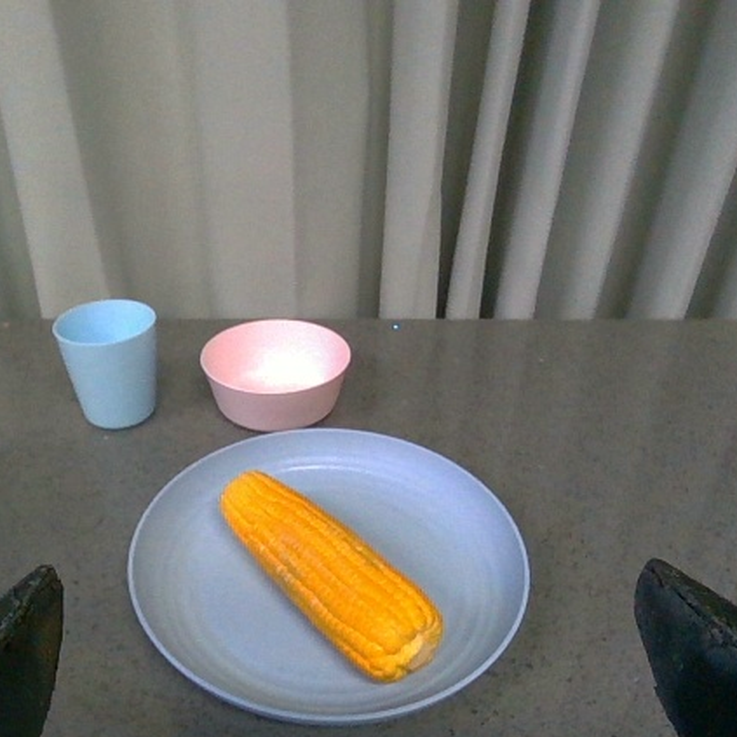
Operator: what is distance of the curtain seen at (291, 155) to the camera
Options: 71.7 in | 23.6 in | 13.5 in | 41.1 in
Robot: 23.6 in
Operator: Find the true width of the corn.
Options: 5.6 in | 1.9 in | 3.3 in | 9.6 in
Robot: 1.9 in
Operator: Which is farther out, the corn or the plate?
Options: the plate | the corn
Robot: the plate
